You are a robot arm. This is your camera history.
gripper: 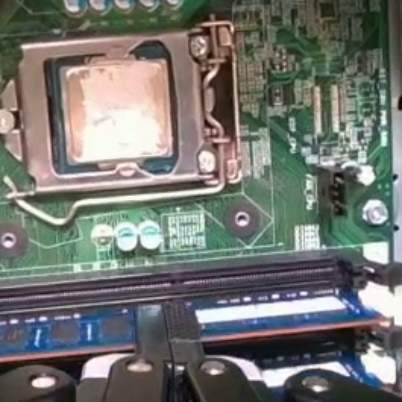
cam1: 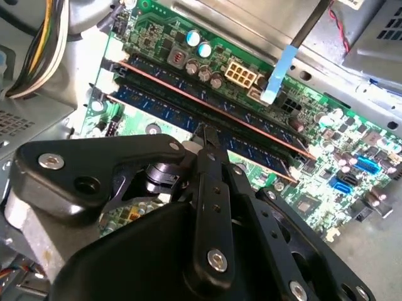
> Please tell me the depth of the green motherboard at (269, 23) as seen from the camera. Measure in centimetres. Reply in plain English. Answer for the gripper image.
That's 18.5cm.
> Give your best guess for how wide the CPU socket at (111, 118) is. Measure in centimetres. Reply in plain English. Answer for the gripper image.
My estimate is 5.1cm.
